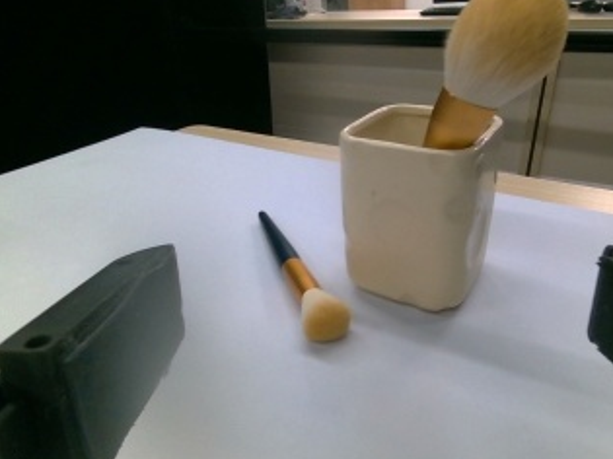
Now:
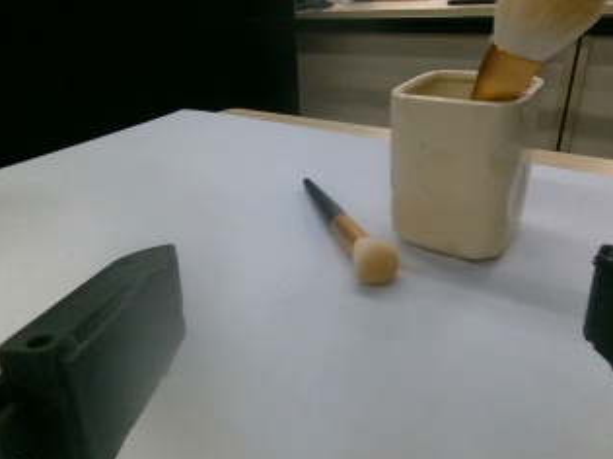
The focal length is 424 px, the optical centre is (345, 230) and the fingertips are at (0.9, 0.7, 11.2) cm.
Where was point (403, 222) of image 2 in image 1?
[357, 270]
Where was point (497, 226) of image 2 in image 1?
[455, 277]
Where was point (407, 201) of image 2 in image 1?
[360, 249]
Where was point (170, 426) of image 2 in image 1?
out of view
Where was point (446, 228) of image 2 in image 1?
[402, 278]
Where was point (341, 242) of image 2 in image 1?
[292, 290]
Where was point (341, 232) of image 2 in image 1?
[292, 279]
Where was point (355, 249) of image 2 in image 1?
[303, 303]
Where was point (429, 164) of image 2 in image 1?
[381, 212]
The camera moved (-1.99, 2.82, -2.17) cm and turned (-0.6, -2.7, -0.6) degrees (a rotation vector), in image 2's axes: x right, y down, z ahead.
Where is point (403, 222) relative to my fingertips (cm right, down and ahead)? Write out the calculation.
In image 1: (357, 270)
Lens distortion: small
Corrected for the turn = (357, 270) rotated by (0.6, 2.7, 0.6) degrees = (377, 266)
Shift in y = 266 - 222 = 44 px
Pixels from centre = 266 - 230 = 36 px
Depth = (focal length * move down - pixels from centre * move ahead) / shift = (424 * 2.82 - 36 * (-2.17)) / 44 = (1195.68 - (-78.12)) / 44 = 1273.8 / 44 = 28.9 cm
Right of the camera = (x - centre x) * depth / focal length = (403 - 345) * 28.9 / 424 = 4.0 cm
Down from the camera = (y - centre y) * depth / focal length = (222 - 230) * 28.9 / 424 = -0.5 cm
From the fingertips = (right, down, depth) - fingertips = (4.0, -0.5, 28.9) - (0.9, 0.7, 11.2) = (3.1, -1.2, 17.7) cm
Is that point where the fingertips would close? no
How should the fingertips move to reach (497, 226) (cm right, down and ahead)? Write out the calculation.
In image 1: (455, 277)
Lens distortion: small
Corrected for the turn = (455, 277) rotated by (0.6, 2.7, 0.6) degrees = (476, 274)
Shift in y = 274 - 226 = 48 px
Pixels from centre = 274 - 230 = 44 px
Depth = (focal length * move down - pixels from centre * move ahead) / shift = (424 * 2.82 - 44 * (-2.17)) / 48 = (1195.68 - (-95.48)) / 48 = 1291.16 / 48 = 26.9 cm
Right of the camera = (x - centre x) * depth / focal length = (497 - 345) * 26.9 / 424 = 9.6 cm
Down from the camera = (y - centre y) * depth / focal length = (226 - 230) * 26.9 / 424 = -0.3 cm
From the fingertips = (right, down, depth) - fingertips = (9.6, -0.3, 26.9) - (0.9, 0.7, 11.2) = (8.7, -1.0, 15.7) cm
Is that point where the fingertips would close? no
